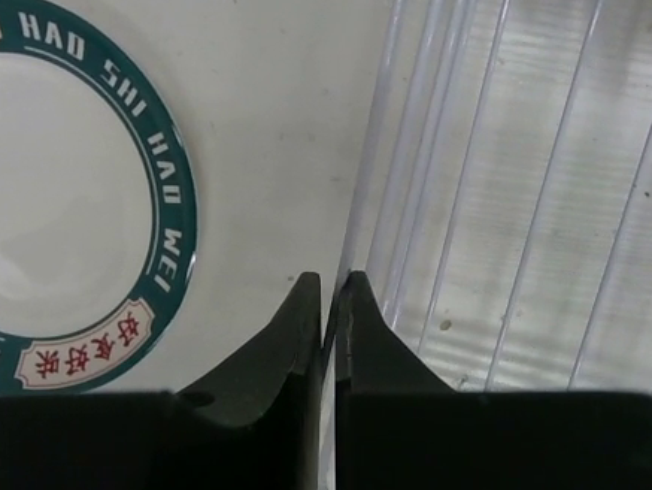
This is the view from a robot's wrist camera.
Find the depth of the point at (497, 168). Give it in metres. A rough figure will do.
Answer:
0.23 m
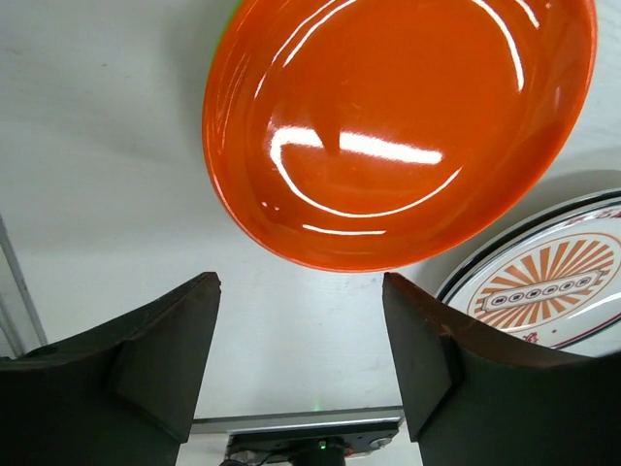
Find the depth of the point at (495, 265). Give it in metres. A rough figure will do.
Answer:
0.24 m
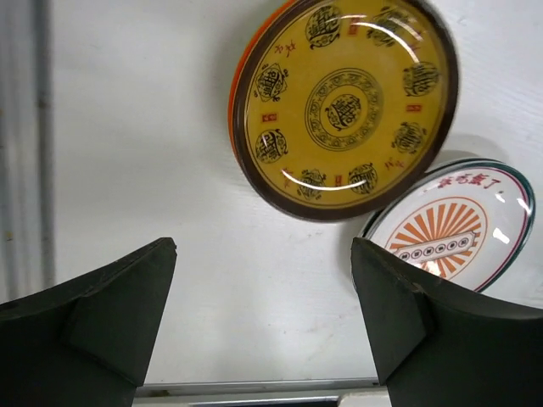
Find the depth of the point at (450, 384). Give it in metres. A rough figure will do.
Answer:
0.07 m
